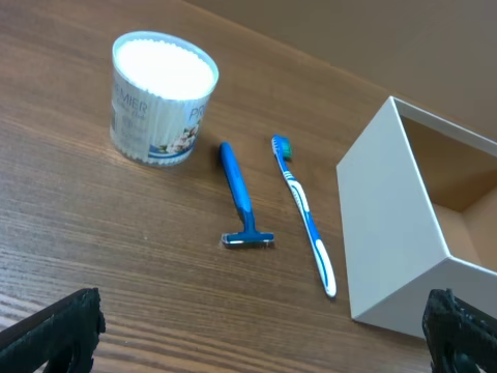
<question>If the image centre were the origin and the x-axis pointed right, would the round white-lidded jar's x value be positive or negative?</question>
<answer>negative</answer>
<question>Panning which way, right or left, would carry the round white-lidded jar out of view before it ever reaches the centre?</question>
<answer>right</answer>
